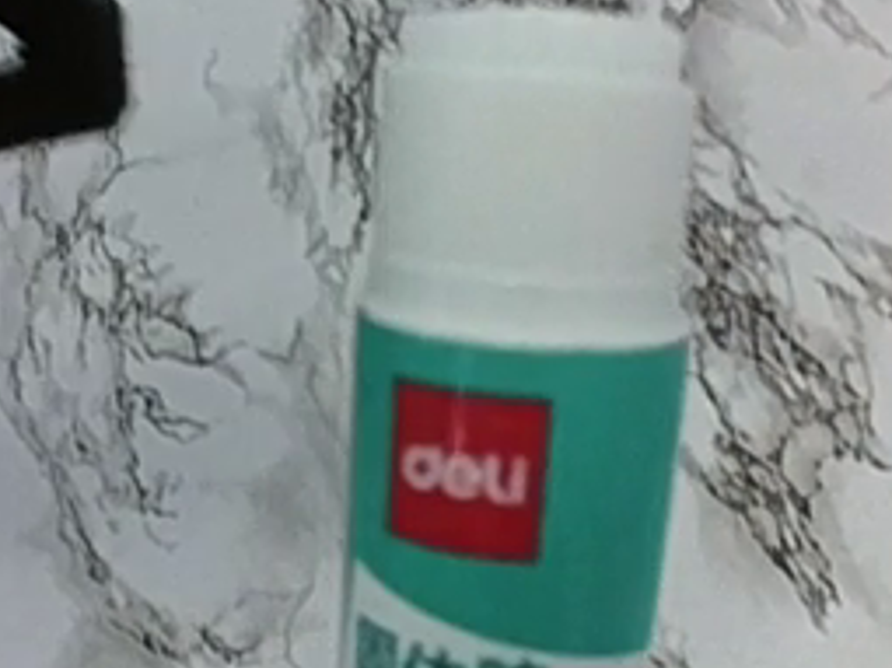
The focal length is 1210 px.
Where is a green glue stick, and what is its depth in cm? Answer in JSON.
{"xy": [522, 334], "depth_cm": 6.0}
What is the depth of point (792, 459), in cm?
36.9
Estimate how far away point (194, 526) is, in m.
0.38
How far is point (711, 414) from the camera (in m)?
0.38
